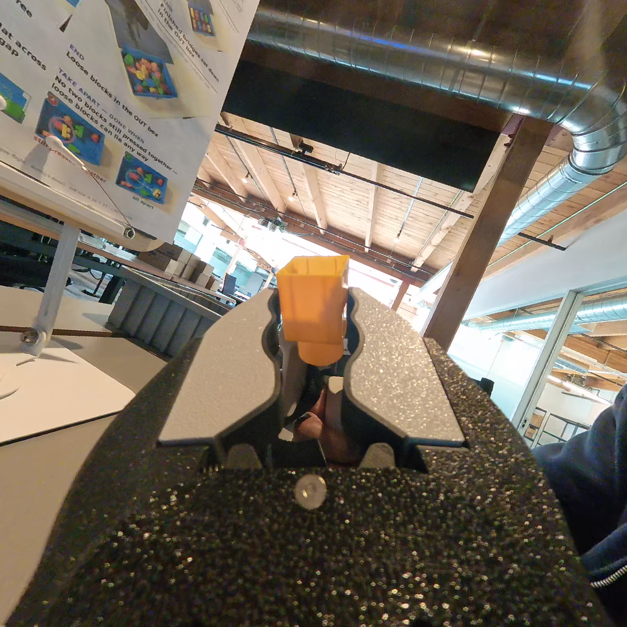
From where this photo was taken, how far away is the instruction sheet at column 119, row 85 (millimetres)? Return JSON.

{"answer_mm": 253}

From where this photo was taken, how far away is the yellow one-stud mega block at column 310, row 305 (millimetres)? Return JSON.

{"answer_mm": 120}

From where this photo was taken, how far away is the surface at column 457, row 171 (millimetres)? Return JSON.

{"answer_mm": 2092}

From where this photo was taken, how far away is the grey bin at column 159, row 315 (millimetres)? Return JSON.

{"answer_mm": 454}

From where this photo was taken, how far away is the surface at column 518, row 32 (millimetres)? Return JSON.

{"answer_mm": 1787}

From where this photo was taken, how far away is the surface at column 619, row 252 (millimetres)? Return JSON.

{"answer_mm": 2302}

